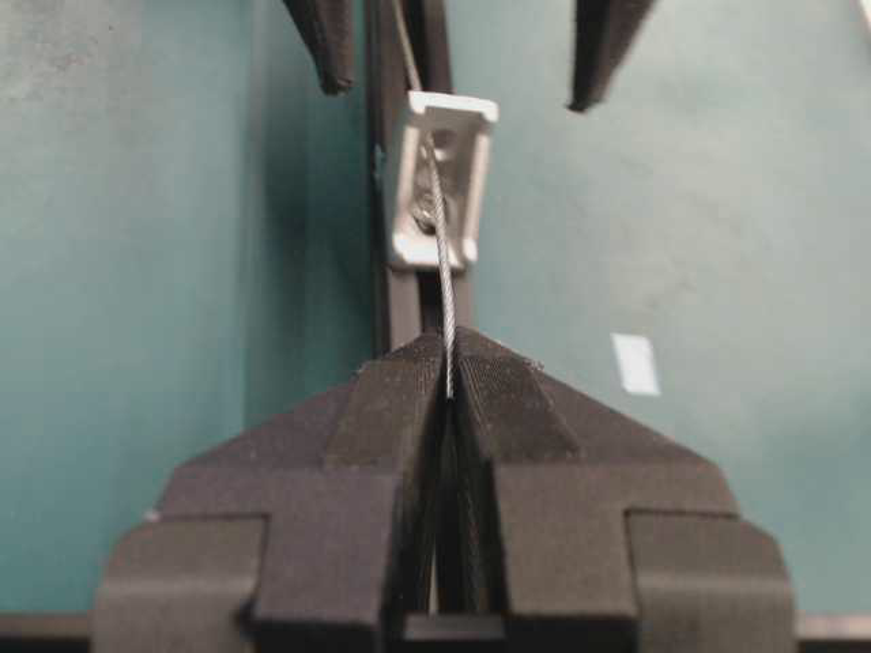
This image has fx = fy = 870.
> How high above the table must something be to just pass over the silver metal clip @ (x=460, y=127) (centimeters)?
6.4 cm.
